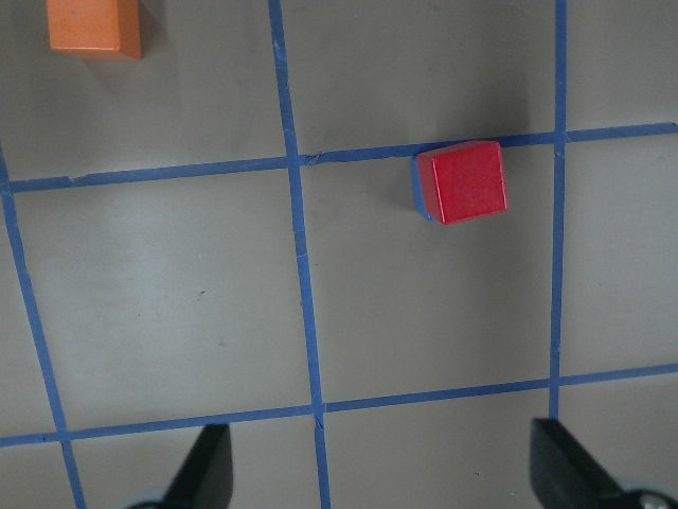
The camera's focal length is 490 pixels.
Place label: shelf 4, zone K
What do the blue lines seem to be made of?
They seem to be made of strips of adhesive tape.

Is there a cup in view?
No, there isn't.

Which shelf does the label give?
The label gives shelf 4.

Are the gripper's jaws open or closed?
Open, spread apart

depth from camera for the spot at pixel 174,202
I need it in cm.
42.7cm

Is the camera more than 60cm away from the red block at 462,181?
no

